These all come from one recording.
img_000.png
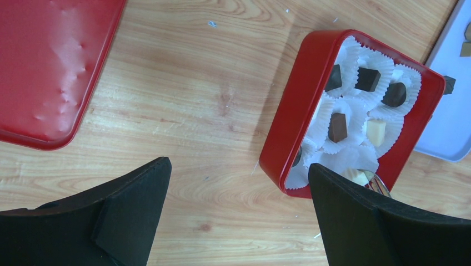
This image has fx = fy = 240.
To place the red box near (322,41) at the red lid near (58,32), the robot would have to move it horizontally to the left in the image.
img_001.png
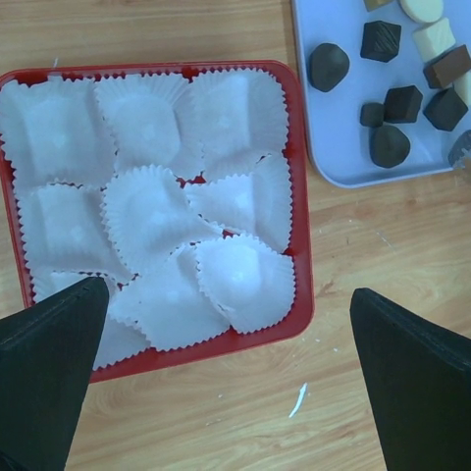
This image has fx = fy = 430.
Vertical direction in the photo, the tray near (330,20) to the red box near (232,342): down.
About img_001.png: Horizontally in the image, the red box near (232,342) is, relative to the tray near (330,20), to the left.
